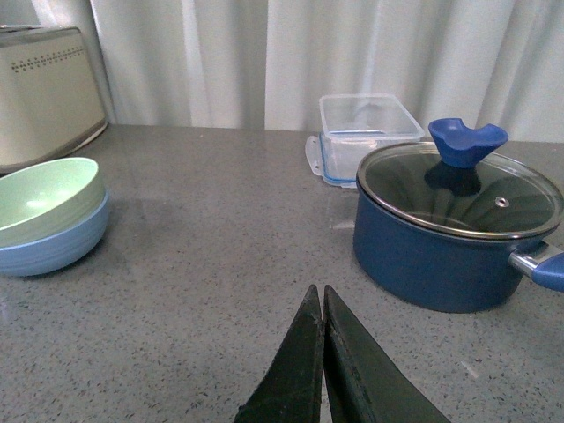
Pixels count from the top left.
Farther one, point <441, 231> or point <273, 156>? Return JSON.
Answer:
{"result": "point <273, 156>"}
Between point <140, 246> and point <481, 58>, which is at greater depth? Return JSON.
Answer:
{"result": "point <481, 58>"}
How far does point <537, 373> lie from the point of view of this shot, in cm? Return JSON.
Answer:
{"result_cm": 24.6}
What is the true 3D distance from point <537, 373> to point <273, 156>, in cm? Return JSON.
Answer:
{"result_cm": 43.0}
